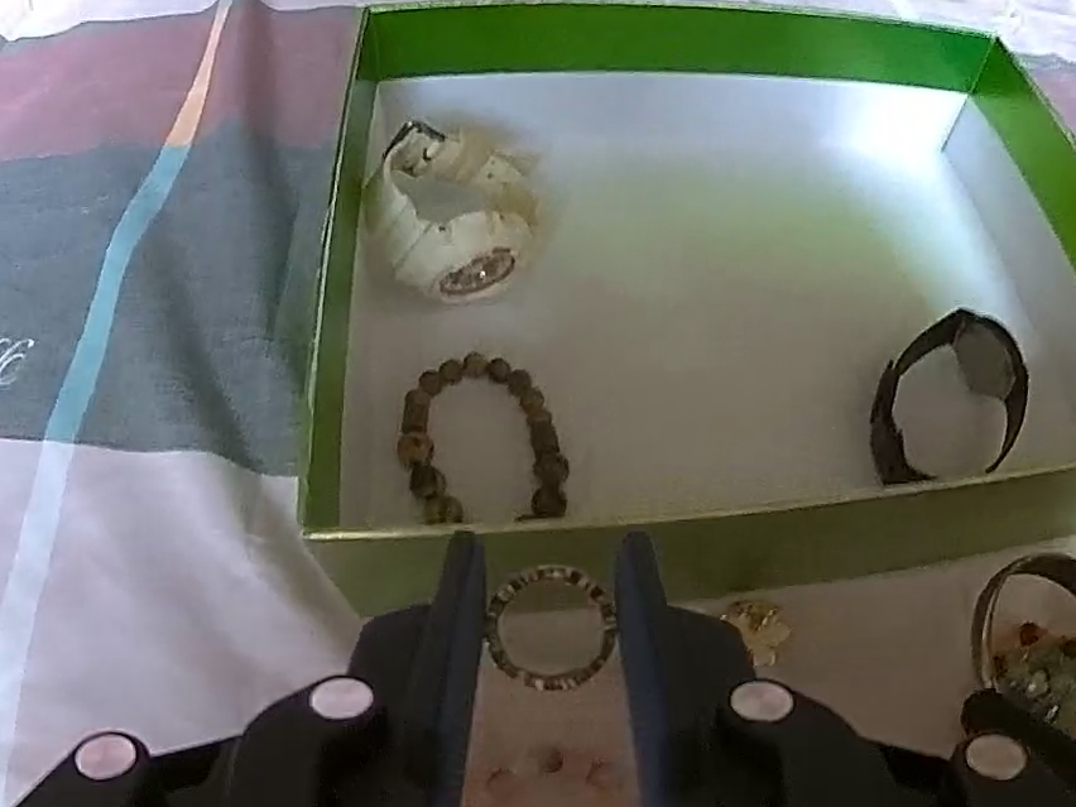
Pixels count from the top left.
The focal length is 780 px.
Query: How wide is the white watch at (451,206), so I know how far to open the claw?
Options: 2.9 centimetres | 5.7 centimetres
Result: 5.7 centimetres
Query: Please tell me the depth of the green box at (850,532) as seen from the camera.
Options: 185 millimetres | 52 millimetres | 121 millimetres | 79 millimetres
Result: 185 millimetres
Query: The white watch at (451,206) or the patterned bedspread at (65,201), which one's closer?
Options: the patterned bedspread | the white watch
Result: the white watch
